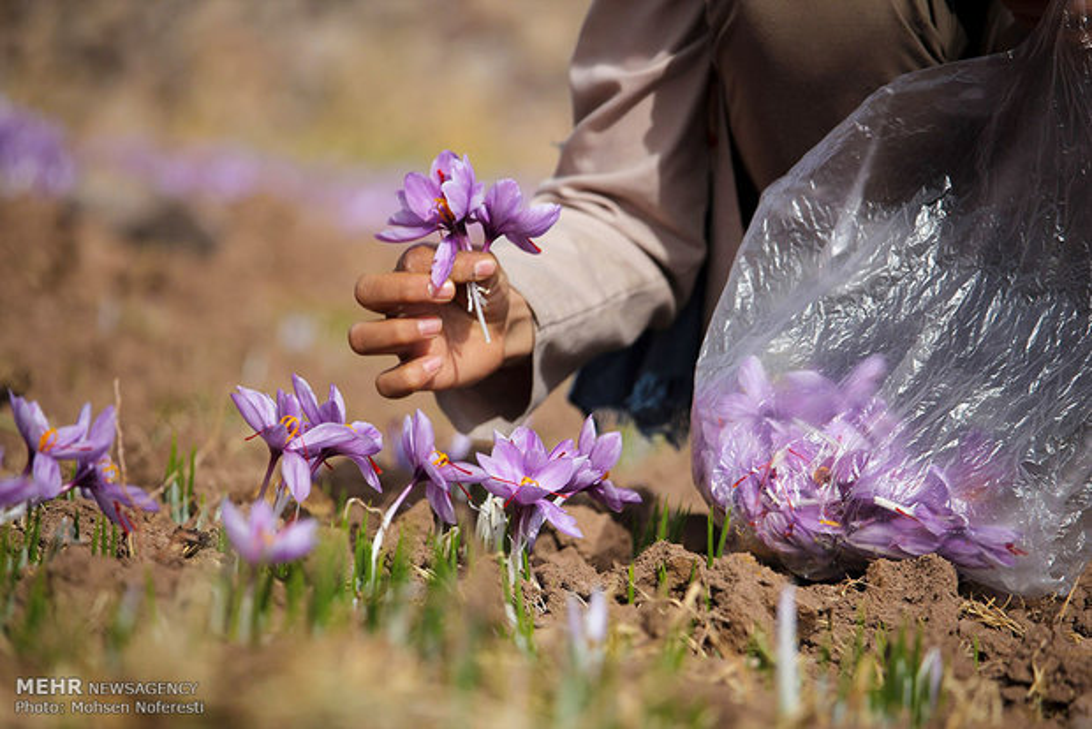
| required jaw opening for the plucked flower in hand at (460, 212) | 7.5 cm |
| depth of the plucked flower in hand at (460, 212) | 73.9 cm |
